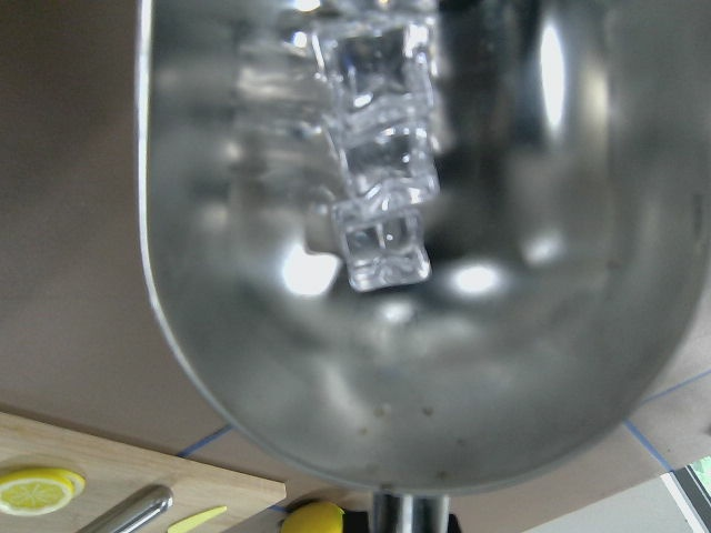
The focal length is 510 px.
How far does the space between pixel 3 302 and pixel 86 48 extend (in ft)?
0.575

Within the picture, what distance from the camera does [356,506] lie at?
693 millimetres

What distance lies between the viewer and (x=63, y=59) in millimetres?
215

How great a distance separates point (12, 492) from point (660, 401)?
0.706m

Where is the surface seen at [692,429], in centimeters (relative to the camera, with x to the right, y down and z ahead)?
(50.4, 24.7, 76.7)

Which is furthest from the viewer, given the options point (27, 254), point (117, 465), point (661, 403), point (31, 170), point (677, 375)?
point (661, 403)

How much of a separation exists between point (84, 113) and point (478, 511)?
2.748 feet

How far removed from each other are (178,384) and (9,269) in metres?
0.158

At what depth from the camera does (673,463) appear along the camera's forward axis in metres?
0.889

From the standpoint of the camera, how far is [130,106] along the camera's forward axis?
0.235m

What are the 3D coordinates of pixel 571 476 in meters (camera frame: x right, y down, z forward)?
(0.341, 0.337, 0.814)

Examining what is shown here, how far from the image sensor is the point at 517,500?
843 mm

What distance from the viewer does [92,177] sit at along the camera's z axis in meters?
0.257

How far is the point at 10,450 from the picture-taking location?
39.2cm

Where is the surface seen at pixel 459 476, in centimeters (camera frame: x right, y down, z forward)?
(2.8, 5.9, 14.3)

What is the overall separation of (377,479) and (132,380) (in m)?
0.307

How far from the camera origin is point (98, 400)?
0.397 metres

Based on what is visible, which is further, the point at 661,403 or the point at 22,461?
the point at 661,403

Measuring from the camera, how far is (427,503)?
0.122 m

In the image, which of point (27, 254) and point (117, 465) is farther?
point (117, 465)

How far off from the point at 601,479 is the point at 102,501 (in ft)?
2.518

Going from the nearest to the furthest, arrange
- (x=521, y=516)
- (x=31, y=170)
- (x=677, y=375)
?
(x=31, y=170), (x=677, y=375), (x=521, y=516)

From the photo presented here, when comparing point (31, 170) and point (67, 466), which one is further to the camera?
point (67, 466)
